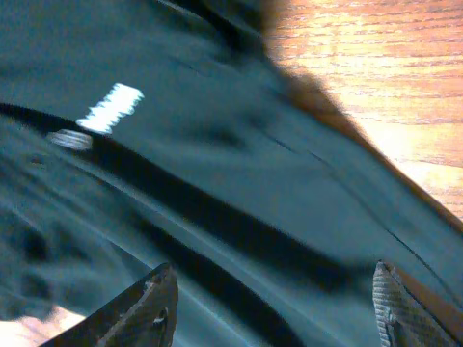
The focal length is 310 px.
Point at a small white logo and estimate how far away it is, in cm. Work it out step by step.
Location: (118, 105)
Edge pixels: (102, 100), (120, 119)
Span in pixels = √((120 − 102)² + (119 − 100)²) = 26 px
Physical span ≈ 2.3 cm
Distance = focal length × physical span ÷ span in pixels = 310 × 2.3 ÷ 26 = 27.4 cm
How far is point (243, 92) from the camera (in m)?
0.229
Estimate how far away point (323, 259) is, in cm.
24.6
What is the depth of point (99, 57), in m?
0.262
